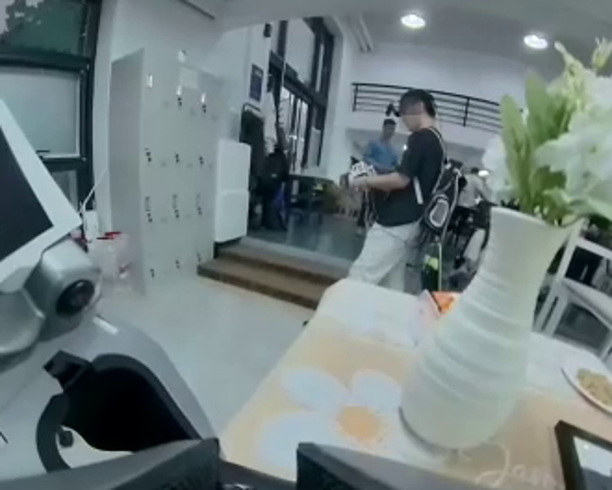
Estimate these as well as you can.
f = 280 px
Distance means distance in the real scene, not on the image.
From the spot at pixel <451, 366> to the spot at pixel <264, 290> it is 213.3 cm.
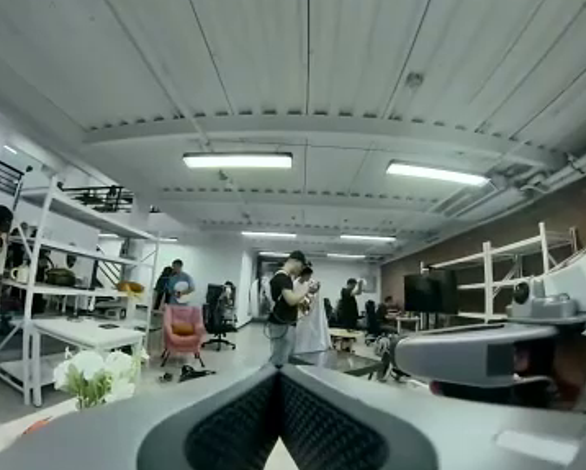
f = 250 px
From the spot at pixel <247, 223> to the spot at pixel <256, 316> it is 214.7 cm.
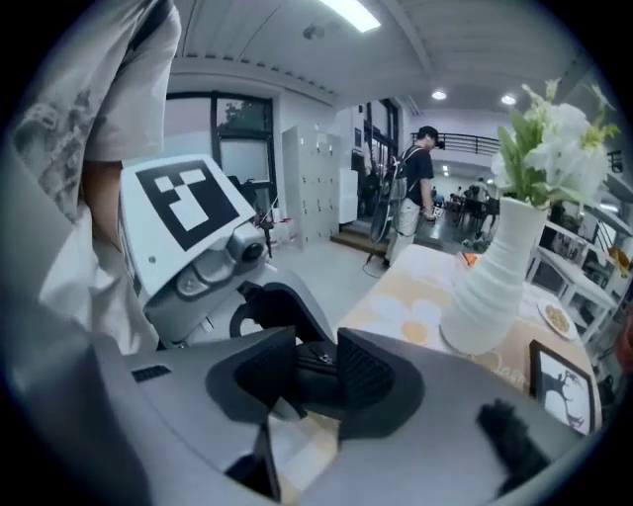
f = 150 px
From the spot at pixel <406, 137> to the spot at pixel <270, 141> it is 398.2 cm.
